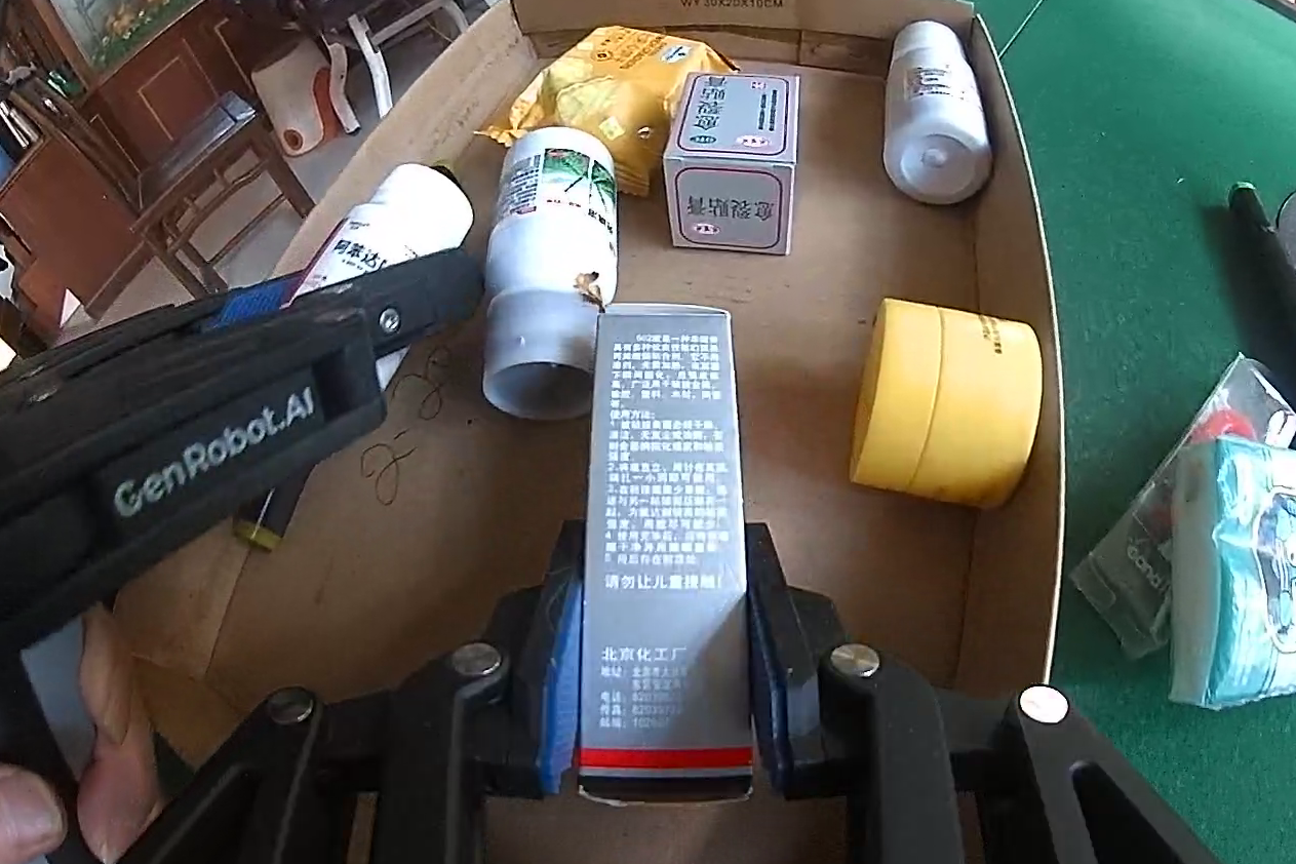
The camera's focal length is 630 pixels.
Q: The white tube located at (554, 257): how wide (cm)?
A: It's about 3.2 cm across.
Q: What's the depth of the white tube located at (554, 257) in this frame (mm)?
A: Looks like 144 mm.
